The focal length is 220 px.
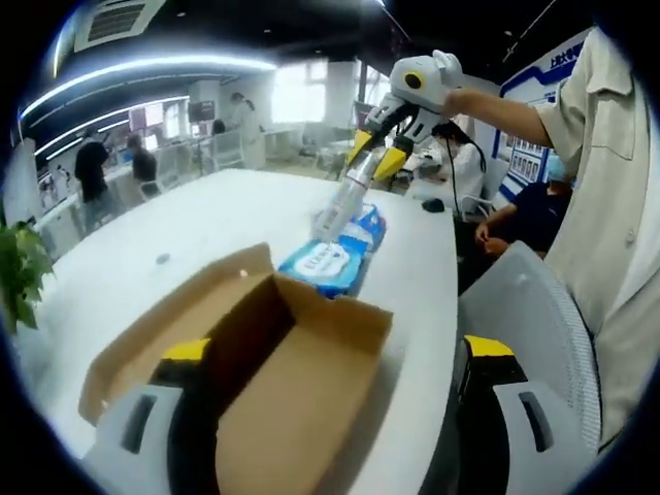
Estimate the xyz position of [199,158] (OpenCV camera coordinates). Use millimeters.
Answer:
(-2418, -1519, 3030)

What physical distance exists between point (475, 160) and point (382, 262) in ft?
4.884

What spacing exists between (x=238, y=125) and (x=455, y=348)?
4011 mm

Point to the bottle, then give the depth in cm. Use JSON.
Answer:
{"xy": [340, 201], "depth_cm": 24.8}

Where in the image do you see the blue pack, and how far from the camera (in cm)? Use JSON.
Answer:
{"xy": [335, 258], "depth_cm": 37.8}

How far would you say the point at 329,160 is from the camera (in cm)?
254.6

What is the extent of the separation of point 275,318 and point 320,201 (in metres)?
0.479

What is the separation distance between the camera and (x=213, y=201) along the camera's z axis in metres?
0.672

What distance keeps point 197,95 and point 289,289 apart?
5878 millimetres

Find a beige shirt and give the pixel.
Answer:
[608, 206]

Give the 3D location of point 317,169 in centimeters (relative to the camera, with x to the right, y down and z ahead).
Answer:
(-27.9, -101.5, 280.0)

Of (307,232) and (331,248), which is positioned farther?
(307,232)

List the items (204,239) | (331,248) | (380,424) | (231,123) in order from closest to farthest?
(380,424)
(331,248)
(204,239)
(231,123)

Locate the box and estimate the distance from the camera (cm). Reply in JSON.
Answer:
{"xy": [268, 361], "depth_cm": 23.9}

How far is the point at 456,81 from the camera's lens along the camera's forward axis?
0.176m

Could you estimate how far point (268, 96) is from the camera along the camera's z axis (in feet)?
13.831

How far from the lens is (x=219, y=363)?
7.23 inches

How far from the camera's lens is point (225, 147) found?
2.627 m

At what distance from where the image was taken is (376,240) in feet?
1.575

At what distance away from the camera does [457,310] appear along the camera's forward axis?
1.066 feet
